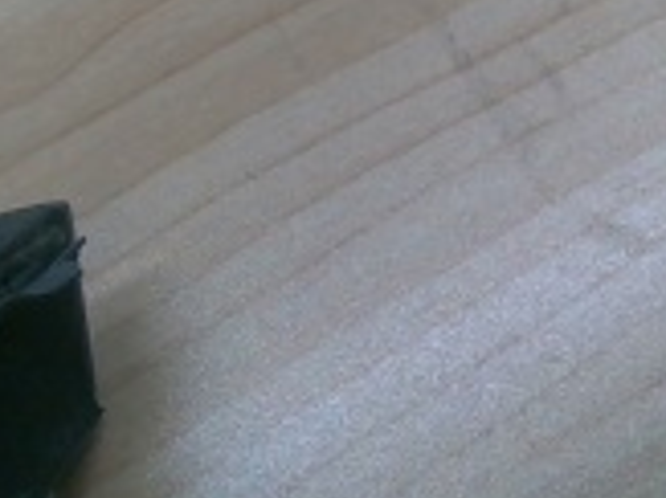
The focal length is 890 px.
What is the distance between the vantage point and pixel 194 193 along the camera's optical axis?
11.1 centimetres

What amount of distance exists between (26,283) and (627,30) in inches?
3.15

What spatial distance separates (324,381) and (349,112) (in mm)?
35

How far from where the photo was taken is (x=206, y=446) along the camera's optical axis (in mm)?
100

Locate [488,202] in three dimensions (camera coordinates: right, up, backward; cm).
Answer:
(1.9, 0.6, -10.6)

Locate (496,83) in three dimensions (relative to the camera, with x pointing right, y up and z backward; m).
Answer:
(0.021, 0.021, -0.112)

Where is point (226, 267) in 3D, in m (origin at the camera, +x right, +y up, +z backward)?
(-0.012, -0.002, -0.107)

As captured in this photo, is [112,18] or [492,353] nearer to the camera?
[492,353]

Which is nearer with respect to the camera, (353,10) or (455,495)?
(455,495)

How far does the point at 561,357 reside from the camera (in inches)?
3.89

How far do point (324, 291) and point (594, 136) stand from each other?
39 mm

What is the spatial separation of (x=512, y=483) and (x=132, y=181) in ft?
0.189

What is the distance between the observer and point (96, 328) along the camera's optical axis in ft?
0.348

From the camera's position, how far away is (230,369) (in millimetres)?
102

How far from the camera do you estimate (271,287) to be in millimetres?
105

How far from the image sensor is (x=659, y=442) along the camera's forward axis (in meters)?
0.094

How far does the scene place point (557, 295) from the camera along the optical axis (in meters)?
0.101

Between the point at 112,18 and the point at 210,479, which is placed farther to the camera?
the point at 112,18

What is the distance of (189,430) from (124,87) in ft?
0.150

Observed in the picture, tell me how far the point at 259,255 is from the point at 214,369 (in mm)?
14

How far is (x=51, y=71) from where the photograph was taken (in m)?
0.120
